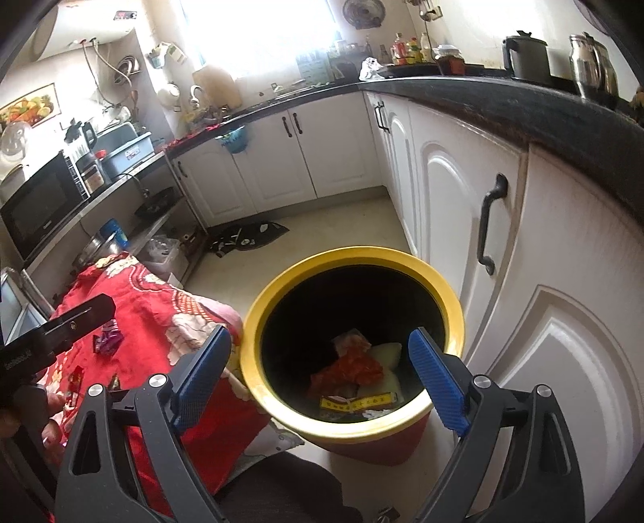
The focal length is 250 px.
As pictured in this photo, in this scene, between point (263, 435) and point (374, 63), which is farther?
point (374, 63)

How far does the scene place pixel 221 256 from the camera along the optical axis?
1520 millimetres

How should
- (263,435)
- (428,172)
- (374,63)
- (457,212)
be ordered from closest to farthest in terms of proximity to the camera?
1. (263,435)
2. (457,212)
3. (428,172)
4. (374,63)

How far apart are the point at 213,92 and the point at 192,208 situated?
948 millimetres

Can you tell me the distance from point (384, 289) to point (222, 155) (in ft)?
4.48

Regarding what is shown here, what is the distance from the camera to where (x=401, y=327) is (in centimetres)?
40.7

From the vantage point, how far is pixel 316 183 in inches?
57.13

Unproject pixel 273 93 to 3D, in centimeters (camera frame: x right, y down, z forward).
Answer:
(-35.3, -129.1, 150.9)

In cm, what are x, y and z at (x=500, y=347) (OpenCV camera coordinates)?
(22.1, 10.1, 23.0)

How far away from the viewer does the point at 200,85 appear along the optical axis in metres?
1.38

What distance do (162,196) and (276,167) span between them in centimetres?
76.6

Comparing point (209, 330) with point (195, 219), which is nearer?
point (209, 330)

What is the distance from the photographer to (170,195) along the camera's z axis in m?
1.35

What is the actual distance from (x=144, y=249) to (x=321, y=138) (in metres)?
1.18

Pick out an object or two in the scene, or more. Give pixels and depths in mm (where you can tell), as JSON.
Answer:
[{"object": "microwave", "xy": [36, 209]}, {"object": "red wrapper", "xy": [350, 368], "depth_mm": 382}, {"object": "purple wrapper", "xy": [107, 338]}, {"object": "black countertop", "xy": [523, 109]}, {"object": "bin", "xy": [350, 256], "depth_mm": 372}]

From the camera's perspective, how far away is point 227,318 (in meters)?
0.28

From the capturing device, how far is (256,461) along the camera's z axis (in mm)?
225

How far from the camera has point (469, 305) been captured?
0.35 metres
